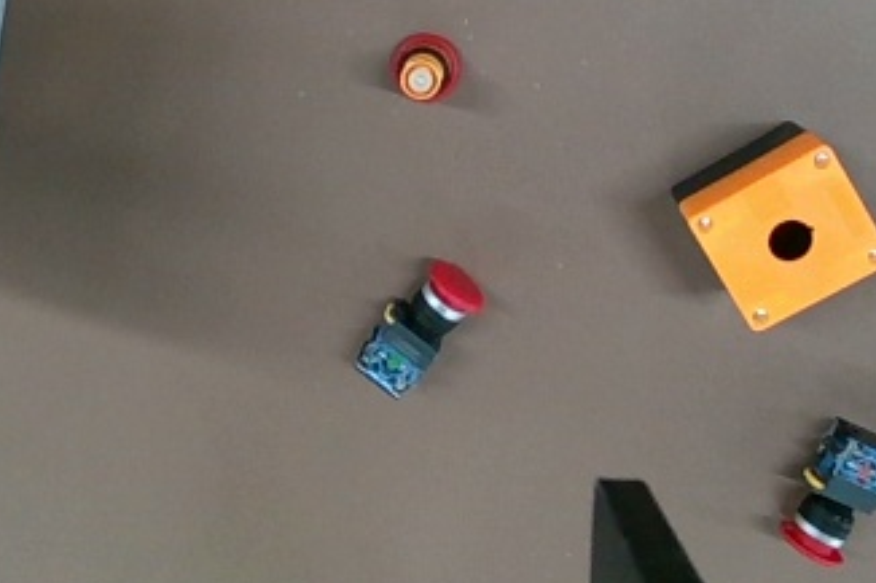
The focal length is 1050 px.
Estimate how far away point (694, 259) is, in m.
0.588
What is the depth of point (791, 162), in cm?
51.0
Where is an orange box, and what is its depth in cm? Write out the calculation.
Location: (775, 213)
Endpoints: (713, 265), (851, 186)
Size in pixels = √((851 − 713)² + (265 − 186)²) = 159 px
True size ≈ 7.6 cm
Depth = focal length × true size / size in pixels = 1050 × 7.6 / 159 = 50.2 cm
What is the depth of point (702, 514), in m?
0.623
